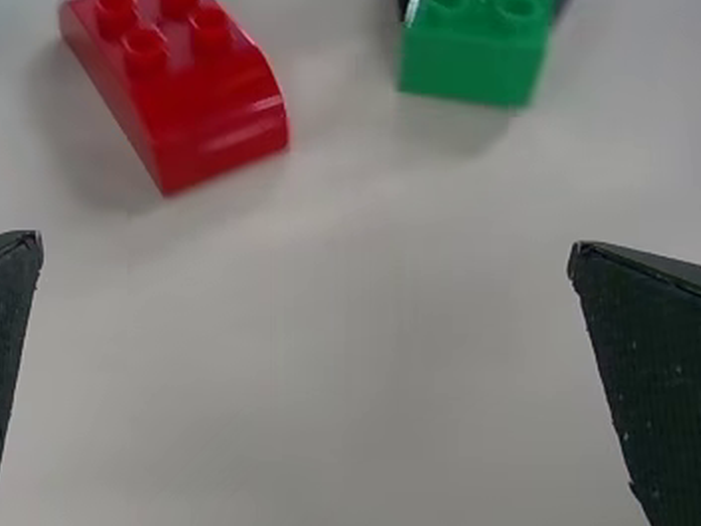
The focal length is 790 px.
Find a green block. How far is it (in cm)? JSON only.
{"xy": [481, 14], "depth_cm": 18.4}
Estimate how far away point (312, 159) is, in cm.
17.9
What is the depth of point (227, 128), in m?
0.169
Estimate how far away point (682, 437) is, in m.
0.077
